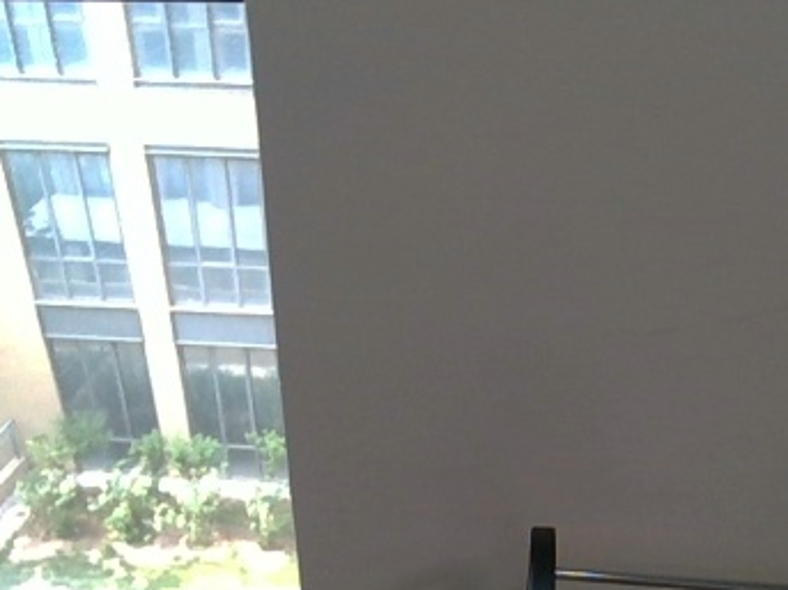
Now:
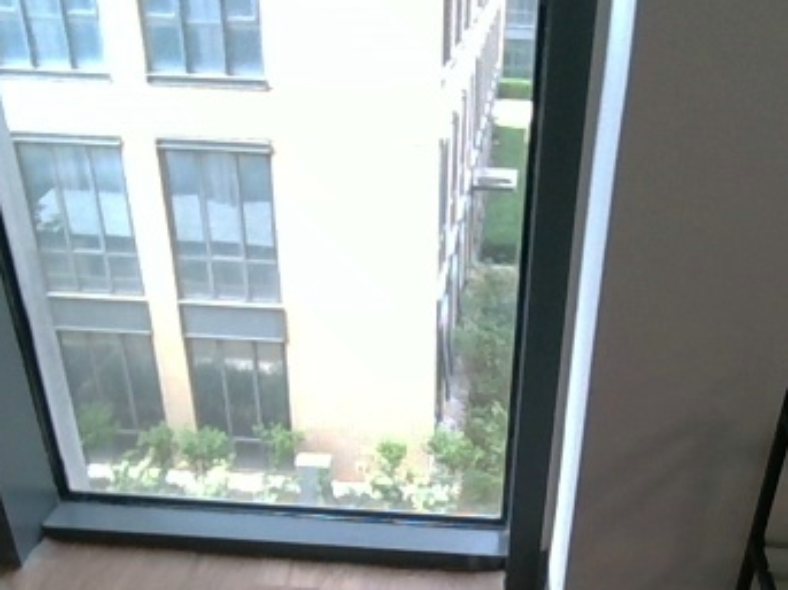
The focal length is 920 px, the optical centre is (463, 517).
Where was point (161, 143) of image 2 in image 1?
[149, 149]
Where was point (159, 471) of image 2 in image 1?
[151, 480]
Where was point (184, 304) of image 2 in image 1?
[176, 310]
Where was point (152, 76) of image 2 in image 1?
[139, 81]
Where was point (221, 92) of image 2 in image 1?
[209, 97]
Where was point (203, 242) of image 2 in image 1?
[193, 247]
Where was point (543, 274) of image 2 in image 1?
hidden
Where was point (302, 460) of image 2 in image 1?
hidden
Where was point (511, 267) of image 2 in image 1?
hidden
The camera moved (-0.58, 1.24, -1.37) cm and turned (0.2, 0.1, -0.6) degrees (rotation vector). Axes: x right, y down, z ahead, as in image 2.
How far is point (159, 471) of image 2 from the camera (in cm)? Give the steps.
Match in image 1: (151, 480)
Lens distortion: small
Corrected for the turn = (151, 480) rotated by (-0.2, -0.1, 0.6) degrees = (150, 480)
Parallax in x = 150 - 159 = -9 px, too small to triangulate
Depth ≈ 144.5 cm
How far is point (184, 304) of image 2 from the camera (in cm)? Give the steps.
Match in image 1: (176, 310)
Lens distortion: small
Corrected for the turn = (176, 310) rotated by (-0.2, -0.1, 0.6) degrees = (177, 310)
Parallax in x = 177 - 184 = -7 px, too small to triangulate
Depth ≈ 128.2 cm
